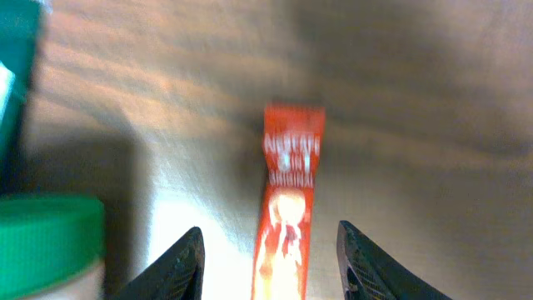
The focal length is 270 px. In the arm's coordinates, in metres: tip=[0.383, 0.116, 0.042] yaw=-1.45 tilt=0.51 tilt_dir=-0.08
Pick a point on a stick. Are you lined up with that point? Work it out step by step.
Stick: pixel (287, 200)
Where the gripper would land: (252, 219)
Error right in the image: about 0.018 m
Error up in the image: about 0.012 m
Image right, in the arm's axes = (cos(yaw), sin(yaw)) = (cos(-1.45), sin(-1.45)) = (0.121, -0.993)
Image up, in the arm's axes = (-sin(yaw), cos(yaw)) = (0.993, 0.121)
Move = error right * image right + error up * image up = 0.018 * (0.121, -0.993) + 0.012 * (0.993, 0.121) = (0.014, -0.016) m
New position = tip + move = (0.383, 0.116) + (0.014, -0.016) = (0.397, 0.100) m
Distance to move = sqrt(0.014^2 + (-0.016)^2) = 0.021 m
Lined up (within 0.02 m)? 0.021 >= 0.02, so no
